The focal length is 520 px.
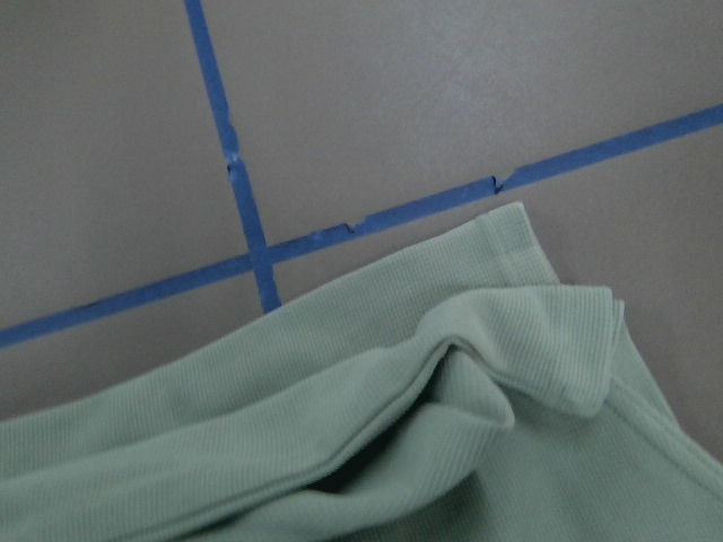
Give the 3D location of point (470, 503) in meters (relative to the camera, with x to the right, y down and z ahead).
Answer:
(0.045, 0.098, 0.218)

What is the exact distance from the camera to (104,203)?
28.5 centimetres

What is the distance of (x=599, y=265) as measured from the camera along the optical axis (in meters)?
0.245

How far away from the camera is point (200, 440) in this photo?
0.763 ft

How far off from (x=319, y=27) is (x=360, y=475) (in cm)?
24.0

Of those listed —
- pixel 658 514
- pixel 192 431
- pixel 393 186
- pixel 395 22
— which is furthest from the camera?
pixel 395 22

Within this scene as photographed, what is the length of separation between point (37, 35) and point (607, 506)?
40.2 centimetres

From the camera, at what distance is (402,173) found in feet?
0.880

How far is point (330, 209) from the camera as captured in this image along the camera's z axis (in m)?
0.268

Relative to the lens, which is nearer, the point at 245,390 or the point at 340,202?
the point at 245,390

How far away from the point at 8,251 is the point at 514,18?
0.304m

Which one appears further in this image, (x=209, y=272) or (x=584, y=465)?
(x=209, y=272)

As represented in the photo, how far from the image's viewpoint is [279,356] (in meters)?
0.245

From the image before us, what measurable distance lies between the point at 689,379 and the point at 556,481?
0.246 ft

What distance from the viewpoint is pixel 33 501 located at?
22.8cm

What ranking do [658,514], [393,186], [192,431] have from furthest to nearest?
[393,186] > [192,431] > [658,514]

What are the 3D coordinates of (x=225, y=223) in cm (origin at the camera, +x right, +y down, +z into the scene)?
(-7.2, -2.4, 27.3)

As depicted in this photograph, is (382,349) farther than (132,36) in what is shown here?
No

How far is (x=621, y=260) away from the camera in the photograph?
0.245 metres

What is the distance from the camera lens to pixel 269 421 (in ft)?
0.762

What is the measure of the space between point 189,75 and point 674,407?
30.1 centimetres

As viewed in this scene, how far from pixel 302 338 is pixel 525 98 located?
168 mm

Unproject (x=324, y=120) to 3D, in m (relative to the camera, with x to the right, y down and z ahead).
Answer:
(-0.021, -0.081, 0.282)
